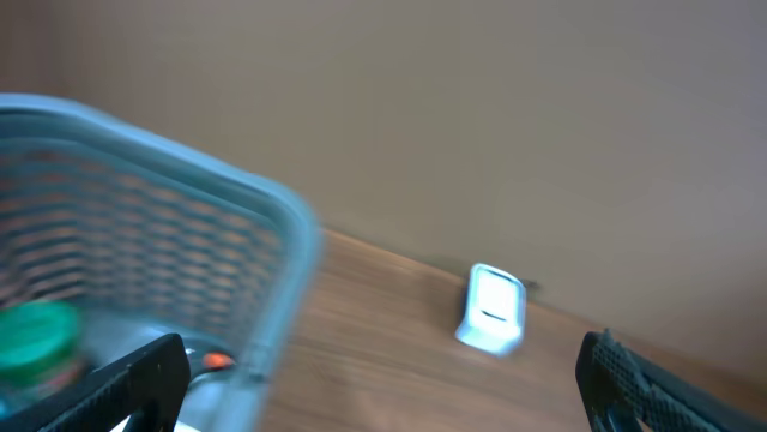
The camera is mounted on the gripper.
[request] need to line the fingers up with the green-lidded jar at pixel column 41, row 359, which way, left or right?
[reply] Left
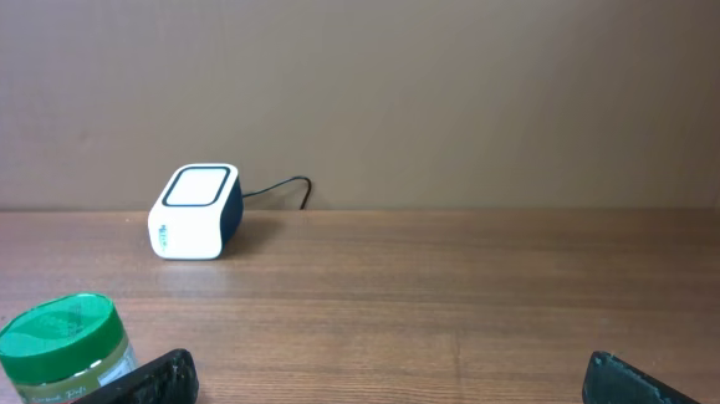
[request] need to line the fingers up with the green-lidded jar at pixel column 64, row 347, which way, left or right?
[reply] Left
